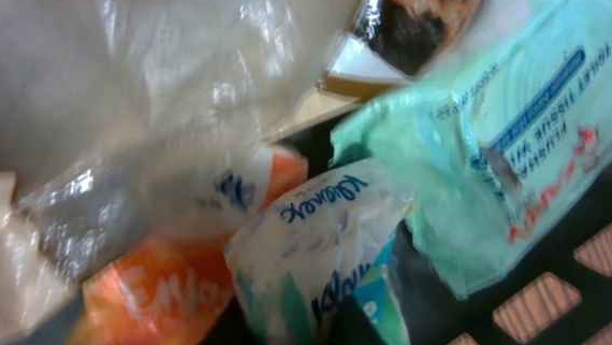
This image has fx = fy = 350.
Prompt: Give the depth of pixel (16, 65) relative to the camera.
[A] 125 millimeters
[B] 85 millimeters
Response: [B] 85 millimeters

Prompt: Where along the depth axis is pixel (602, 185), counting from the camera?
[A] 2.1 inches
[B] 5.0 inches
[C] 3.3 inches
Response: [B] 5.0 inches

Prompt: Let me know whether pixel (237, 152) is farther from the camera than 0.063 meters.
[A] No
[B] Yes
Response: [B] Yes

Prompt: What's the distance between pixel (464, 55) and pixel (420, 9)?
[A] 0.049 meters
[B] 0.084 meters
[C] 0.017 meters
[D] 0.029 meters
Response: [C] 0.017 meters

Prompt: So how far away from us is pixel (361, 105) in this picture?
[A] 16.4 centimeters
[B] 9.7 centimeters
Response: [B] 9.7 centimeters

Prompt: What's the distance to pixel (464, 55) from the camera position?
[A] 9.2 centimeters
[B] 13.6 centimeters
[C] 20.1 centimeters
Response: [A] 9.2 centimeters

